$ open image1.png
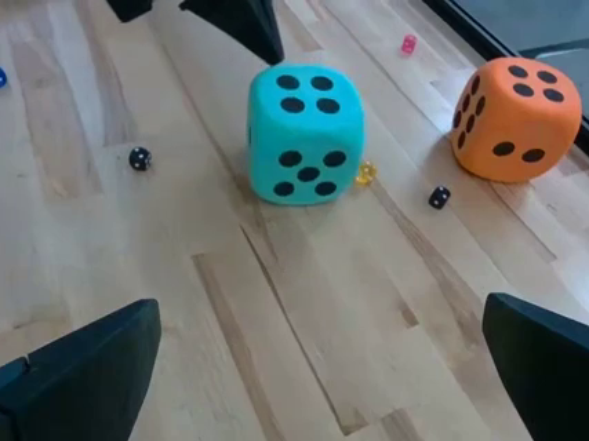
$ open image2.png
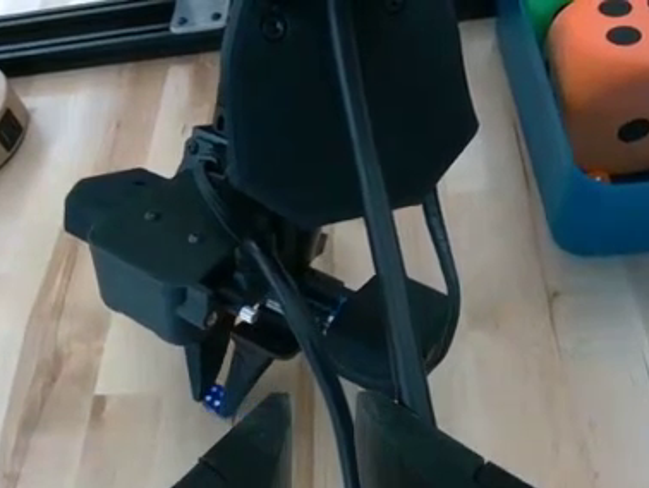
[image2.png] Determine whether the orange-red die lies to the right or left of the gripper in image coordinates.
Right
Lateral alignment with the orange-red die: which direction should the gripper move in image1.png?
Right
